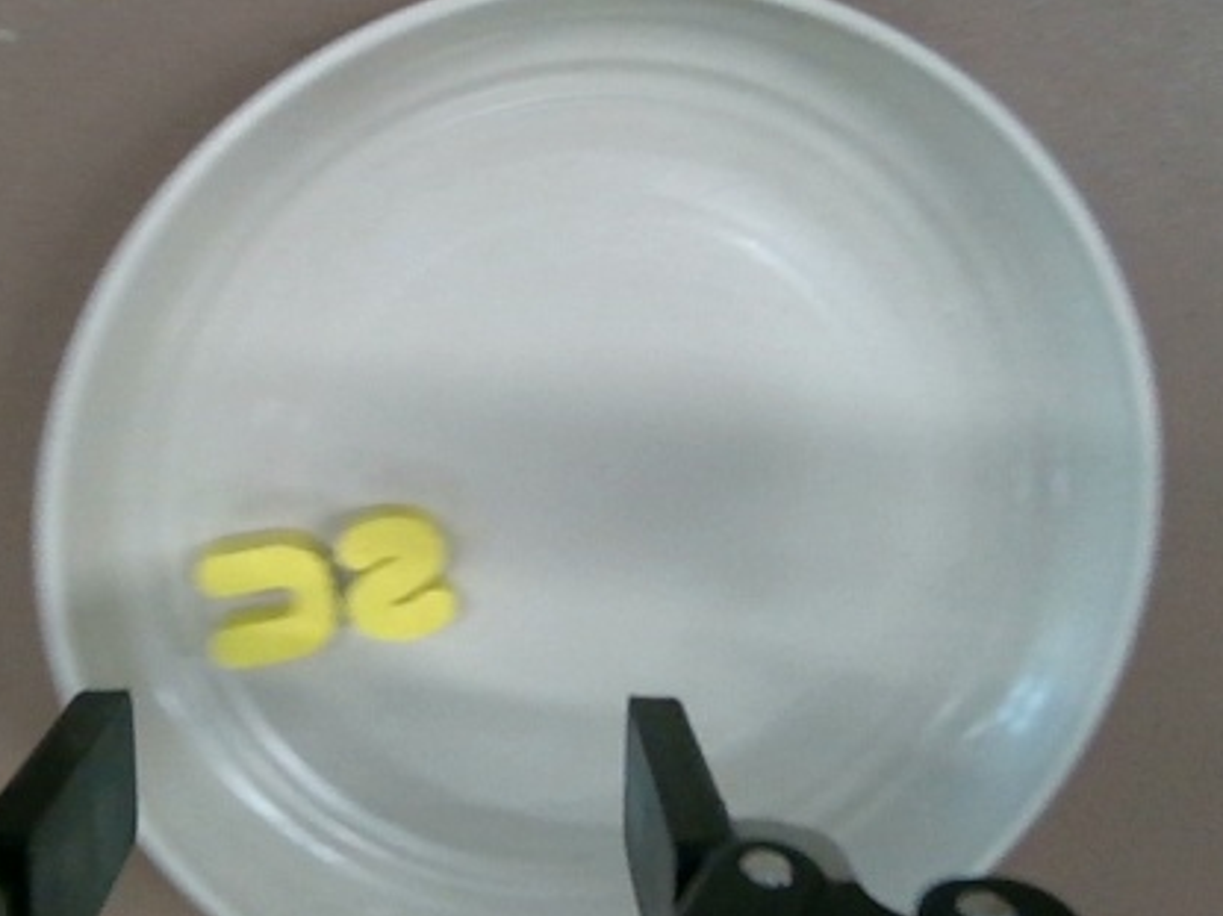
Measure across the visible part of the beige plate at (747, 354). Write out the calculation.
True size ≈ 19.7 cm
Opposite edges: (56, 683), (1123, 283)
Size in the image = √((1123 - 56)² + (683 - 283)²) = 1140 px
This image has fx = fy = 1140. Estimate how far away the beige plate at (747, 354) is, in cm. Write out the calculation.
Distance from the camera = focal length · true size / size in the image = 1140 · 19.7 / 1140 = 19.7 cm
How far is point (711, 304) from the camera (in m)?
0.216
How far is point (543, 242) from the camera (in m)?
0.211
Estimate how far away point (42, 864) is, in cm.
12.0
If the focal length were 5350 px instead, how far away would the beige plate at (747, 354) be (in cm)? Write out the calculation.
Distance from the camera = focal length · true size / size in the image = 5350 · 19.7 / 1140 = 92.5 cm
